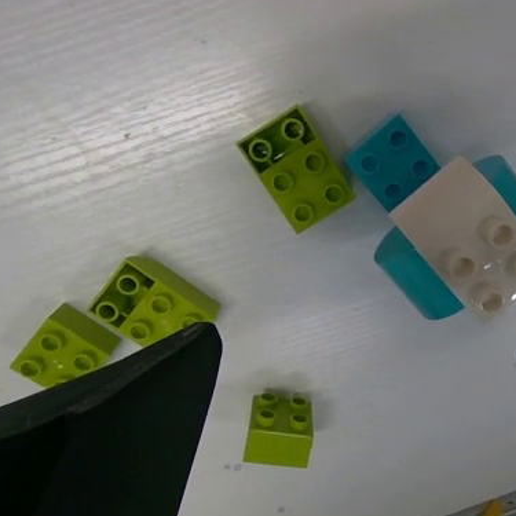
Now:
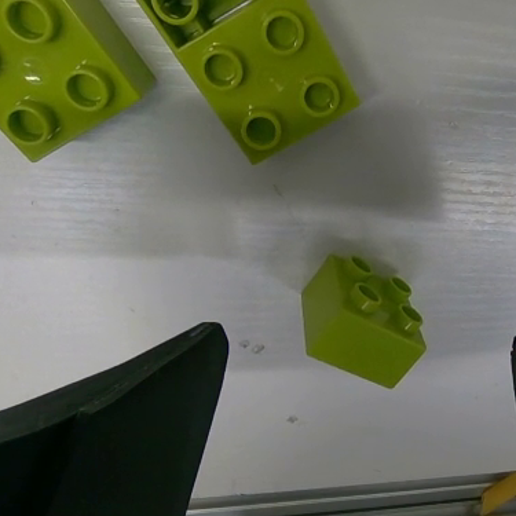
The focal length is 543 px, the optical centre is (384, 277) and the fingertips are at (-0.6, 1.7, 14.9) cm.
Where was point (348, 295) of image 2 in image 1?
[254, 418]
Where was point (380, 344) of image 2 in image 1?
[284, 443]
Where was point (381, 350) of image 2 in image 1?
[287, 446]
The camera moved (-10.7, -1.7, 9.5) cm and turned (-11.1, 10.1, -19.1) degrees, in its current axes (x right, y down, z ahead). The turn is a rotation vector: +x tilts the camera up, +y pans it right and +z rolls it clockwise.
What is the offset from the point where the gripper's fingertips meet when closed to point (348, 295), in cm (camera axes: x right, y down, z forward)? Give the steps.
In image 1: (254, 418)
Lens distortion: small
Without the rotation = (254, 418) rotated by (11.1, -10.1, 19.1) degrees = (129, 249)
Shift in x = 129 - 348 = -219 px
Pixels from centre = 129 - 384 = -255 px
Depth = (focal length × move right - pixels from centre × move ahead) / shift = (543 × (-10.7) - (-255) × 9.5) / (-219) = (-5810.1 - (-2422.5)) / (-219) = -3387.6 / (-219) = 15.5 cm
Right of the camera = (x - centre x) × depth / focal length = (348 - 384) × 15.5 / 543 = -1.0 cm
Down from the camera = (y - centre y) × depth / focal length = (295 - 277) × 15.5 / 543 = 0.5 cm
From the fingertips = (right, down, depth) - fingertips = (-1.0, 0.5, 15.5) - (-0.6, 1.7, 14.9) = (-0.4, -1.2, 0.6) cm
Is that point where the fingertips would close? maybe
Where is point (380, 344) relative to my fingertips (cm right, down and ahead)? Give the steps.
In image 1: (284, 443)
Lens distortion: small
Without the rotation = (284, 443) rotated by (11.1, -10.1, 19.1) degrees = (154, 283)
Shift in x = 154 - 380 = -226 px
Pixels from centre = 154 - 384 = -230 px
Depth = (focal length × move right - pixels from centre × move ahead) / shift = (543 × (-10.7) - (-230) × 9.5) / (-226) = (-5810.1 - (-2185)) / (-226) = -3625.1 / (-226) = 16.0 cm
Right of the camera = (x - centre x) × depth / focal length = (380 - 384) × 16.0 / 543 = -0.1 cm
Down from the camera = (y - centre y) × depth / focal length = (344 - 277) × 16.0 / 543 = 2.0 cm
From the fingertips = (right, down, depth) - fingertips = (-0.1, 2.0, 16.0) - (-0.6, 1.7, 14.9) = (0.5, 0.3, 1.1) cm
Is that point where the fingertips would close? maybe
